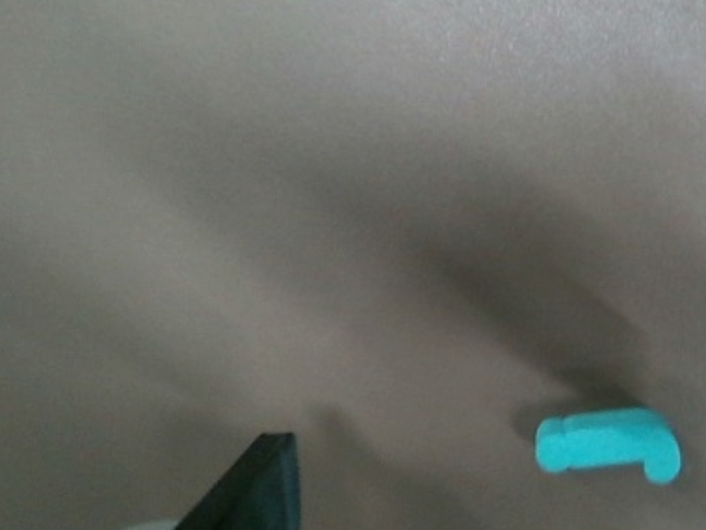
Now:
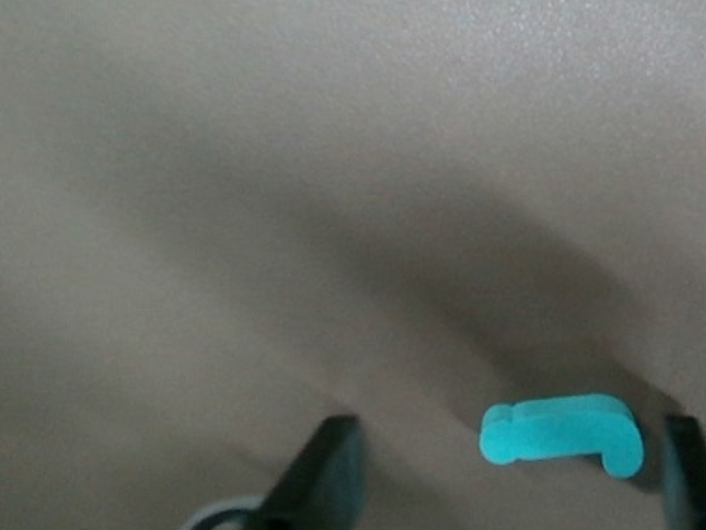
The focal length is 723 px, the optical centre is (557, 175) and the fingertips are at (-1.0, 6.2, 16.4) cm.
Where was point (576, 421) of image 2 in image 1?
[621, 432]
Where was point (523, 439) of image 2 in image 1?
[574, 450]
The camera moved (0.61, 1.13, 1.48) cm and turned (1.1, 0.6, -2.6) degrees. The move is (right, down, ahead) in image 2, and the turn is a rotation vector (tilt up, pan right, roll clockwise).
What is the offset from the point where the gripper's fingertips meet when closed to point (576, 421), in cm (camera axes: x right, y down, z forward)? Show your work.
In image 1: (621, 432)
Lens distortion: small
With the camera's turn undone = (621, 432) rotated by (-1.1, -0.6, 2.6) degrees = (602, 450)
Shift in y = 450 - 421 = 29 px
Pixels from centre = 450 - 175 = 275 px
Depth = (focal length × move down - pixels from centre × move ahead) / shift = (723 × 1.13 - 275 × 1.48) / 29 = (816.99 - 407) / 29 = 409.99 / 29 = 14.1 cm
Right of the camera = (x - centre x) × depth / focal length = (576 - 557) × 14.1 / 723 = 0.4 cm
Down from the camera = (y - centre y) × depth / focal length = (421 - 175) × 14.1 / 723 = 4.8 cm
From the fingertips = (right, down, depth) - fingertips = (0.4, 4.8, 14.1) - (-1.0, 6.2, 16.4) = (1.4, -1.4, -2.3) cm
Between the fingers? maybe
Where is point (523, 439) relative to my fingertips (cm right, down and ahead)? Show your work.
In image 1: (574, 450)
Lens distortion: small
With the camera's turn undone = (574, 450) rotated by (-1.1, -0.6, 2.6) degrees = (554, 466)
Shift in x = 554 - 523 = 31 px
Pixels from centre = 554 - 557 = -3 px
Depth = (focal length × move right - pixels from centre × move ahead) / shift = (723 × 0.61 - (-3) × 1.48) / 31 = (441.03 - (-4.44)) / 31 = 445.47 / 31 = 14.4 cm
Right of the camera = (x - centre x) × depth / focal length = (523 - 557) × 14.4 / 723 = -0.7 cm
Down from the camera = (y - centre y) × depth / focal length = (439 - 175) × 14.4 / 723 = 5.3 cm
From the fingertips = (right, down, depth) - fingertips = (-0.7, 5.3, 14.4) - (-1.0, 6.2, 16.4) = (0.3, -0.9, -2.0) cm
Between the fingers? maybe
